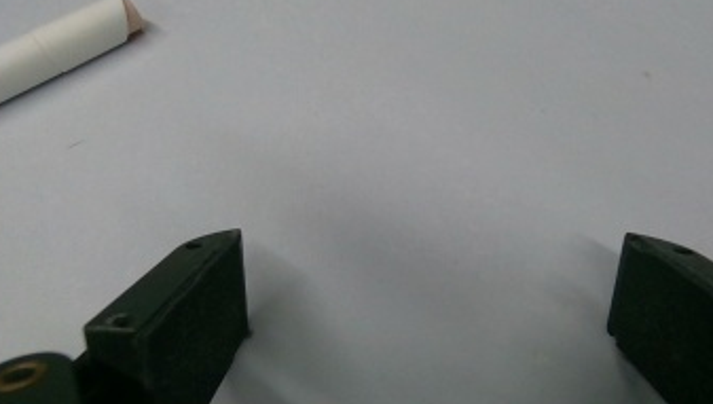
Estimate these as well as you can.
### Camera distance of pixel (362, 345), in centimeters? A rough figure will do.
10 centimeters

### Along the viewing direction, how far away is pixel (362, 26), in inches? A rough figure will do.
6 inches

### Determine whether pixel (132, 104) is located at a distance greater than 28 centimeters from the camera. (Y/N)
N

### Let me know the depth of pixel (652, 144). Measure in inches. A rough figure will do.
5 inches

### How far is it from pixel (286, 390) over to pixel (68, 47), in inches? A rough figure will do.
5 inches

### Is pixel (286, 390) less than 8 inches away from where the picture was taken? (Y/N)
Y

